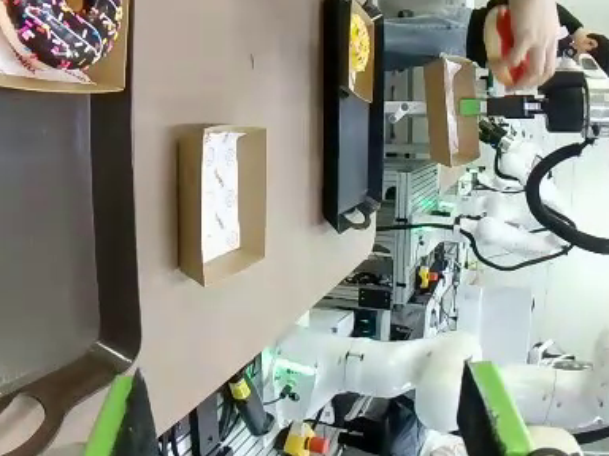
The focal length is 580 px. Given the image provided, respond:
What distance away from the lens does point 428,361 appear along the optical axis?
1047 millimetres

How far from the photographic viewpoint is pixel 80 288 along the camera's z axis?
1.290ft

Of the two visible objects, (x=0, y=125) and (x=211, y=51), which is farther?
(x=211, y=51)

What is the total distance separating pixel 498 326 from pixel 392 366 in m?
1.773

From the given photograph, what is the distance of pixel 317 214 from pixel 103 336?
481 mm

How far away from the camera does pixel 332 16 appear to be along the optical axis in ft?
2.673

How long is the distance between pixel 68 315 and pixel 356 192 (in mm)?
687

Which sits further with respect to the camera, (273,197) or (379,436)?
(379,436)

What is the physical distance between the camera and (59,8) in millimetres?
293

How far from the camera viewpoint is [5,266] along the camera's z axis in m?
0.326

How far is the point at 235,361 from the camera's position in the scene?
0.634 metres

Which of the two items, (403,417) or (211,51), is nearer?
(211,51)

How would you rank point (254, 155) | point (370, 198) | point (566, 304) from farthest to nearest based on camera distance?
point (566, 304) > point (370, 198) > point (254, 155)

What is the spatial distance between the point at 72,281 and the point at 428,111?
481mm

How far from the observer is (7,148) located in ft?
1.046

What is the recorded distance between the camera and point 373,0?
1038 mm

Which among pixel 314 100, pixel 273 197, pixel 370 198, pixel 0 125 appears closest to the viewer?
pixel 0 125

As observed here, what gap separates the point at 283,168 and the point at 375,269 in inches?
80.33

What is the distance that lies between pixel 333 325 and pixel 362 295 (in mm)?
299

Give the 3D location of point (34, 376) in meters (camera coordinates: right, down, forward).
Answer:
(-0.183, 0.103, 0.352)

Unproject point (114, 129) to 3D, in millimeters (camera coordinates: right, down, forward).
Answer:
(-135, -70, 390)

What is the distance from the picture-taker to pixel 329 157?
855 millimetres

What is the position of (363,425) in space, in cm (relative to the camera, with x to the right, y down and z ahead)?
(35.6, 118.6, 330.4)
